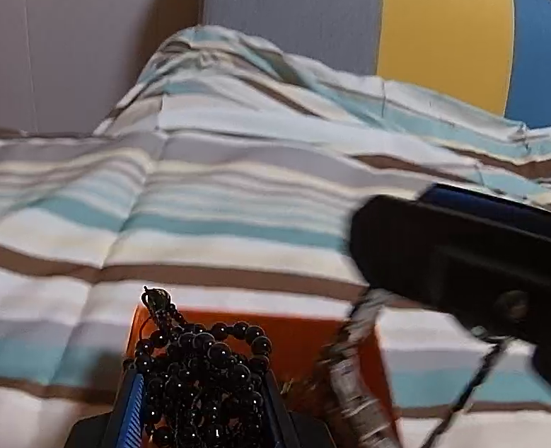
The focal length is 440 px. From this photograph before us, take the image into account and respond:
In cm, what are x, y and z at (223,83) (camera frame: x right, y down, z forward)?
(-6.8, -20.4, 60.6)

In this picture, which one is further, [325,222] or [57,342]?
[325,222]

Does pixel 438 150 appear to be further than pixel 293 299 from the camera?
Yes

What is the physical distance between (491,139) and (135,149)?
896 millimetres

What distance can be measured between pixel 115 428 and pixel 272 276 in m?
0.193

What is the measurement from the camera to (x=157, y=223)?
0.961 feet

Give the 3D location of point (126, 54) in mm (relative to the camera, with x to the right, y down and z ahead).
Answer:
(-404, -499, 1139)

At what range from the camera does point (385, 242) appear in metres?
0.082

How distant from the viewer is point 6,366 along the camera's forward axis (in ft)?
0.606

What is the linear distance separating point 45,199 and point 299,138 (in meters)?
0.285

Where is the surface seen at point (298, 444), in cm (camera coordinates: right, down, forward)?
(0.6, 4.5, 8.3)

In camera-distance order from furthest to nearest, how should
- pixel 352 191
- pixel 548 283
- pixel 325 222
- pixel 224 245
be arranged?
1. pixel 352 191
2. pixel 325 222
3. pixel 224 245
4. pixel 548 283

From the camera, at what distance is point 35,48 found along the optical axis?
108.3 cm

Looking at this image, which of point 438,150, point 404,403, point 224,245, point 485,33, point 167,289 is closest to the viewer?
point 404,403

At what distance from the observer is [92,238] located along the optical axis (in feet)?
0.884

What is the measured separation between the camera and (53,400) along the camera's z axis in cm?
17.5

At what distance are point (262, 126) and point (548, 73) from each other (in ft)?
3.126

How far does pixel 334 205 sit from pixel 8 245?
0.818 ft

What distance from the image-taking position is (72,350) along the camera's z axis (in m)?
0.201

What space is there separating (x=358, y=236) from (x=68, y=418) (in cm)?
16.3

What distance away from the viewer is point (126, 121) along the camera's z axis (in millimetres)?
502

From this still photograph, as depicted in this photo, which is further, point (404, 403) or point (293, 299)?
point (293, 299)

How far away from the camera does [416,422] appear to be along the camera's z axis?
0.670ft
